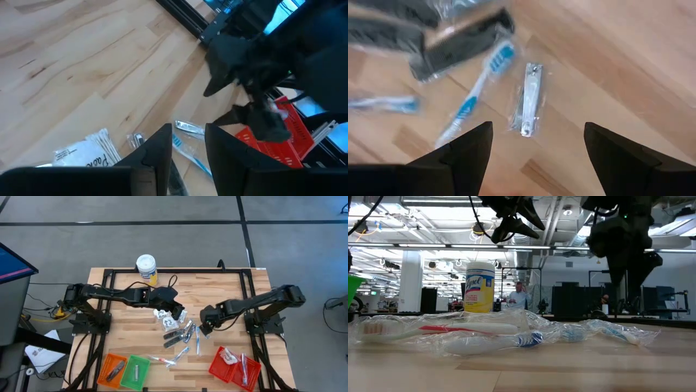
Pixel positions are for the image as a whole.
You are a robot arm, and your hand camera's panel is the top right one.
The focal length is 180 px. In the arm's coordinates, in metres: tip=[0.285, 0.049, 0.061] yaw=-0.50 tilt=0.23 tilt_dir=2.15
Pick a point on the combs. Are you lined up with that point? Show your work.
Combs: at (457, 40)
Going straight down, the gripper lands at: (547, 98)
Error right in the image ≈ -0.093 m
Error up in the image ≈ 0.057 m
Image right, in the arm's axes = (cos(yaw), sin(yaw)) = (cos(-0.50), sin(-0.50)) = (0.878, -0.479)
Image up, in the arm's axes = (-sin(yaw), cos(yaw)) = (0.479, 0.878)
Move = error right * image right + error up * image up = -0.093 * (0.878, -0.479) + 0.057 * (0.479, 0.878) = (-0.054, 0.095) m
Goal = tip + move = (0.285, 0.049) + (-0.054, 0.095) = (0.231, 0.144) m
Distance to move = sqrt((-0.054)^2 + 0.095^2) = 0.109 m
Lined up (within 0.02 m)? 0.109 >= 0.02, so no
